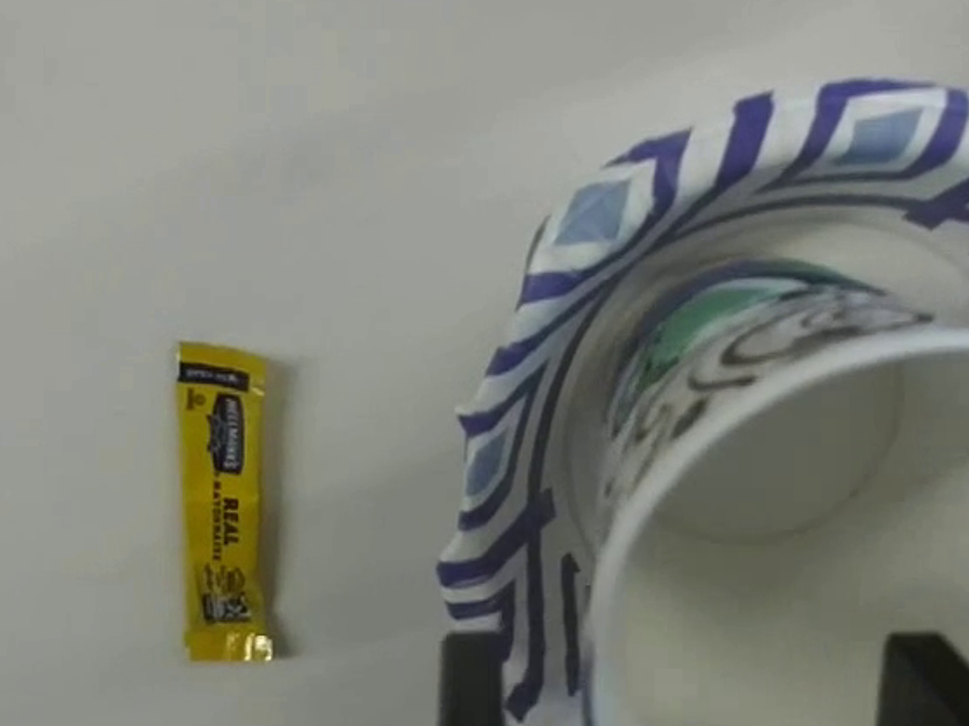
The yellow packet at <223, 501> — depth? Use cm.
~39.5 centimetres.
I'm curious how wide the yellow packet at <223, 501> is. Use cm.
~2.7 centimetres.
